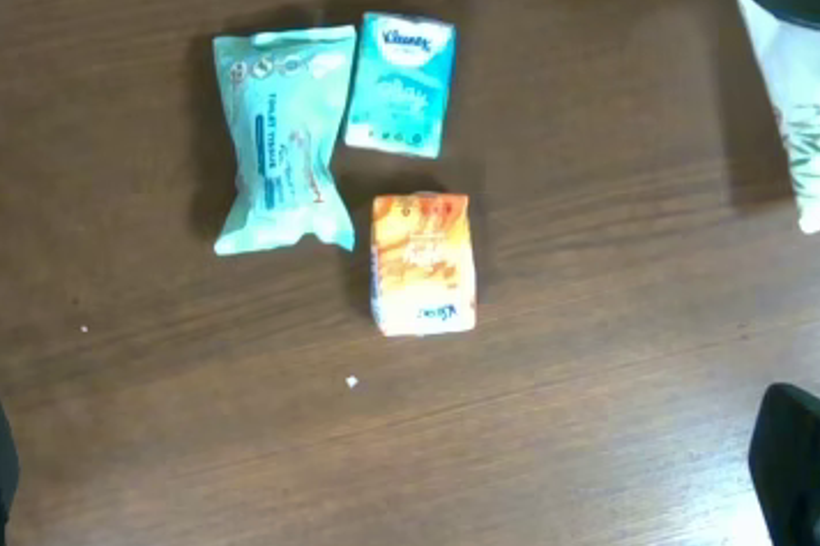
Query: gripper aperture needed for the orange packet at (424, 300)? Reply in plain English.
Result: The real-world width of the orange packet at (424, 300) is close to 55 mm.
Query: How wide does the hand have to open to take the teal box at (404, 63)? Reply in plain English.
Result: A grasp on the teal box at (404, 63) requires a jaw opening of about 50 mm.
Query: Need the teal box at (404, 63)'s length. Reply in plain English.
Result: In the real world, the longest dimension of the teal box at (404, 63) is about 74 mm.
